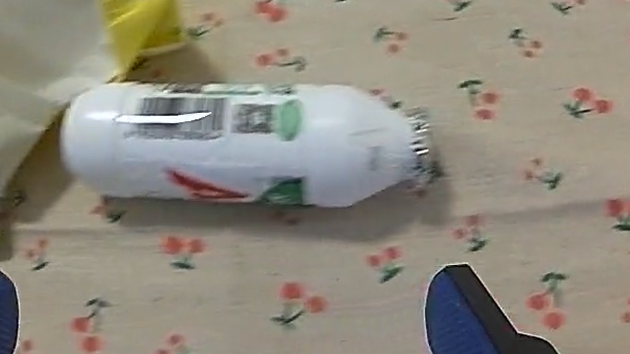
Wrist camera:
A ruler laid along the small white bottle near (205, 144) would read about 5 inches.
